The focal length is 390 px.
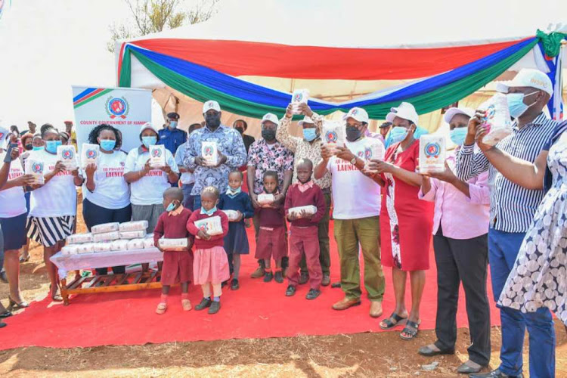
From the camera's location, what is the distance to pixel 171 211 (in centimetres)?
438

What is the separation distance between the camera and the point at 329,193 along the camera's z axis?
4.84 m

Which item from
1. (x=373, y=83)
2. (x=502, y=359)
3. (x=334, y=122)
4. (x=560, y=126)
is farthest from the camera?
(x=373, y=83)

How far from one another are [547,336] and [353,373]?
1.38m

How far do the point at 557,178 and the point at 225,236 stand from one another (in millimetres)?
3606

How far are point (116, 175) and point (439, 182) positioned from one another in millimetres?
3804

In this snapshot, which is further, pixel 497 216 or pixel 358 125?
pixel 358 125

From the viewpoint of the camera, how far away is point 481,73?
5262 mm

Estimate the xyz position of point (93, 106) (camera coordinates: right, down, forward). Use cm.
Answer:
(-262, -114, 540)

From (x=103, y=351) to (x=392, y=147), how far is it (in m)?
3.21

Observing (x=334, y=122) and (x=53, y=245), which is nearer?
(x=334, y=122)

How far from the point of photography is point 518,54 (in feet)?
17.0

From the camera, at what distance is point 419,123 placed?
9.59m

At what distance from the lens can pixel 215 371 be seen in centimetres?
310

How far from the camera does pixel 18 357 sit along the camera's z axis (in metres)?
3.43

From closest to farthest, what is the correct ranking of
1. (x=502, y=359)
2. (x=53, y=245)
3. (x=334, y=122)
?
(x=502, y=359), (x=334, y=122), (x=53, y=245)

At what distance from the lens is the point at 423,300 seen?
170 inches

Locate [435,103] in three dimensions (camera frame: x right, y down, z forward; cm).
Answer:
(210, -119, 543)

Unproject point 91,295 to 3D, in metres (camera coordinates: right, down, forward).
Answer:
(-2.37, 1.32, 4.82)

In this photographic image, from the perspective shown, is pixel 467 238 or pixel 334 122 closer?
pixel 467 238

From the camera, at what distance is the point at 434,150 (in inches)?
106

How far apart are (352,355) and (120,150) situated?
3849 mm

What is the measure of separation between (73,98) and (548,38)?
635 centimetres
